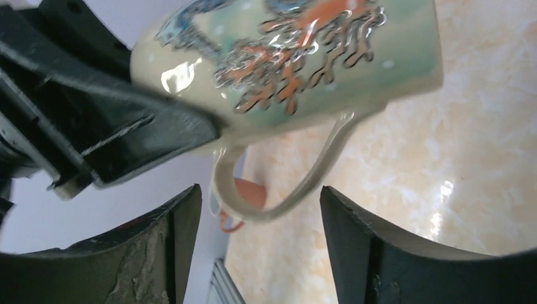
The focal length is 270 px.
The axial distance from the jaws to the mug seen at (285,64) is 2.0 centimeters.
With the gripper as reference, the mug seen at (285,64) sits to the right.
